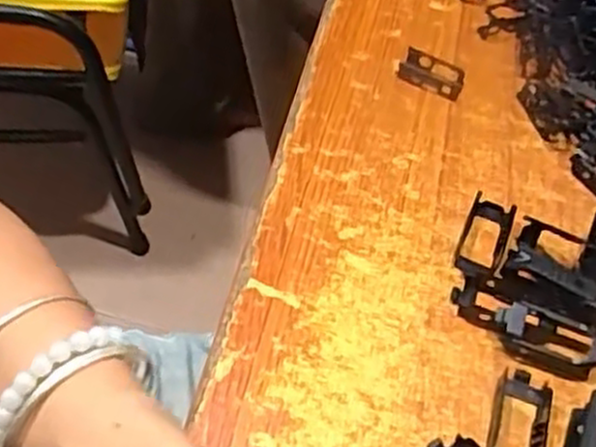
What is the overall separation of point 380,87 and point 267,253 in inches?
5.63

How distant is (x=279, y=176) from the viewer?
1.338ft

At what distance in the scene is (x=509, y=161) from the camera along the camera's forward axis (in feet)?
1.454

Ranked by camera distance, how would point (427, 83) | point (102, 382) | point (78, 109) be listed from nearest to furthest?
1. point (102, 382)
2. point (427, 83)
3. point (78, 109)

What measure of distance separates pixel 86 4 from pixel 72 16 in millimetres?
20

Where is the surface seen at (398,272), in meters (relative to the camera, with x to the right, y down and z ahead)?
(0.050, 0.024, 0.385)

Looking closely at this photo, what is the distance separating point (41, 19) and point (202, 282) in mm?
471

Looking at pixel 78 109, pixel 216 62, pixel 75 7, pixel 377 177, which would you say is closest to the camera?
pixel 377 177

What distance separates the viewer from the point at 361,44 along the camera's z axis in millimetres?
487

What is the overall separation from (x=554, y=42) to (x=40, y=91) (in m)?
0.548

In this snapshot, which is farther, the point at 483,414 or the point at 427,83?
the point at 427,83

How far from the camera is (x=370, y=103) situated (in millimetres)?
454

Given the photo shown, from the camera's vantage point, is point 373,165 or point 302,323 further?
point 373,165

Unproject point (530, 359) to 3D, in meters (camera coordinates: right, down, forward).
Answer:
(0.109, 0.063, 0.361)

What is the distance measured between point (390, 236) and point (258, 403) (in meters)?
0.116

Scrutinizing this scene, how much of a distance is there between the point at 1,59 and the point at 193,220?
0.390m

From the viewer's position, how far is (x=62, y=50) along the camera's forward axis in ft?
2.530

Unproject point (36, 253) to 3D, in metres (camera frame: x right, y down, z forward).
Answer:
(-0.105, 0.012, 0.310)

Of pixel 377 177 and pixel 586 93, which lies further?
pixel 586 93

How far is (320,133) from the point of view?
434 mm

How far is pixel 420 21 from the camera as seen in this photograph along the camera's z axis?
1.681ft

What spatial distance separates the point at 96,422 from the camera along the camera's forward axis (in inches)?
9.96

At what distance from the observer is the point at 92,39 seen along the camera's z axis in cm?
77.2
